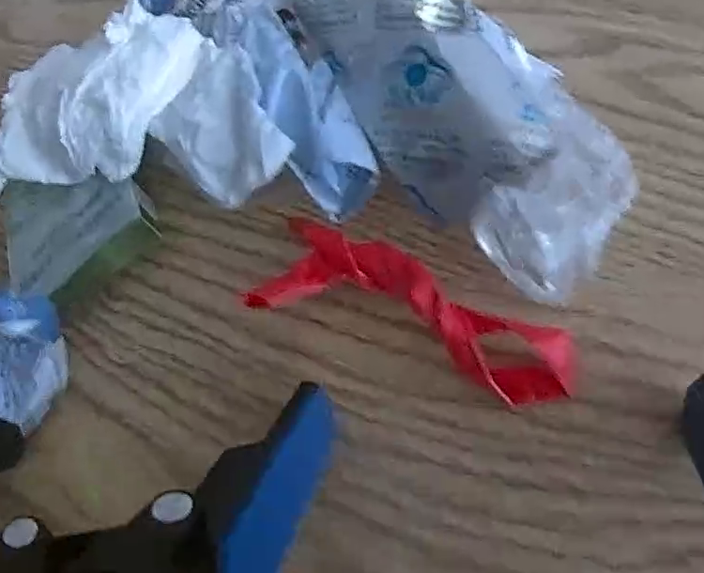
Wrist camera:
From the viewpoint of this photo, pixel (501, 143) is 11.4 cm away.
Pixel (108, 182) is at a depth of 16.5 cm.
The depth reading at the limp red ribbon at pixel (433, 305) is 13.5 cm.
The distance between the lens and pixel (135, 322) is 15.8 cm.
